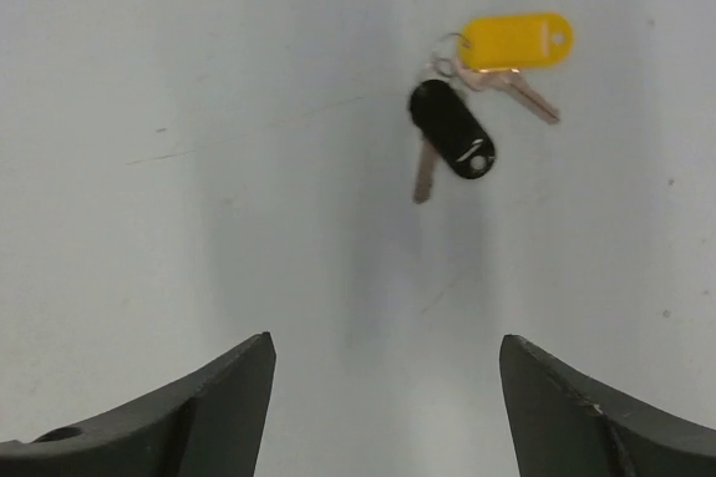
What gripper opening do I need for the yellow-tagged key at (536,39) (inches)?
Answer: It measures about 0.9 inches.
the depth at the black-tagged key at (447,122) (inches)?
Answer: Estimated at 9.0 inches.
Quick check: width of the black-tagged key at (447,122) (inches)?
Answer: About 0.9 inches across.
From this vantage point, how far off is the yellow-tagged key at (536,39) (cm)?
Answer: Looks like 21.9 centimeters.
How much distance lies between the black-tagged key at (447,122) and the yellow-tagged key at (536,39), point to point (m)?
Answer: About 0.053 meters, straight-line.
